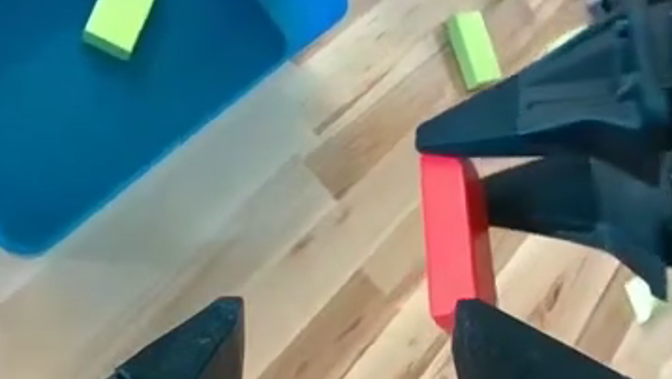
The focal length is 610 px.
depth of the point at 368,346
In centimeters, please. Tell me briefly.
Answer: Close to 41.8 cm.
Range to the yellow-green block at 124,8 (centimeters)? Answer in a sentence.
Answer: It's about 37.0 cm away.
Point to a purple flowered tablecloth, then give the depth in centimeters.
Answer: The camera can't see the purple flowered tablecloth from here.
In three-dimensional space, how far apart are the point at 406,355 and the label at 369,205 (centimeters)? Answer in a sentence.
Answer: No label in view, so I can't say.
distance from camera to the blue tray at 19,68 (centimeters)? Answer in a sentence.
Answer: I'd say 34.9 cm.
